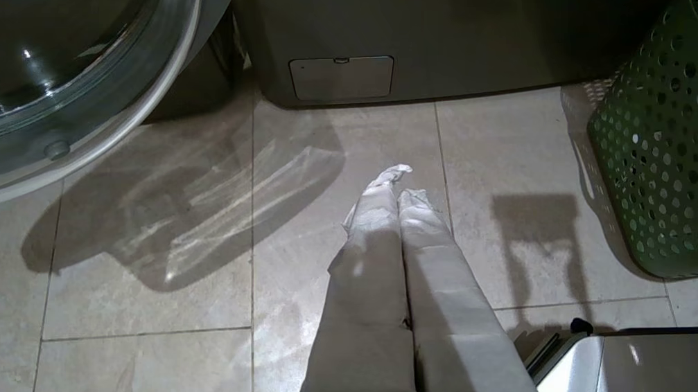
Query: The spot at pixel (264, 279) is how far from the camera (millimeters)?
Result: 652 millimetres
Query: Work out how far the spot at pixel (466, 195) is from the camera's viewpoint. Use millimeters.
Result: 737 millimetres
Query: farther from camera: the spot at pixel (152, 255) than the spot at pixel (692, 157)?
Result: Yes
Query: How far does the camera sit from the spot at pixel (379, 0) (millimeters)?
Result: 524 millimetres
Query: Say whether the spot at pixel (666, 31) is located less than 300 millimetres from the camera that shot this.
Result: No
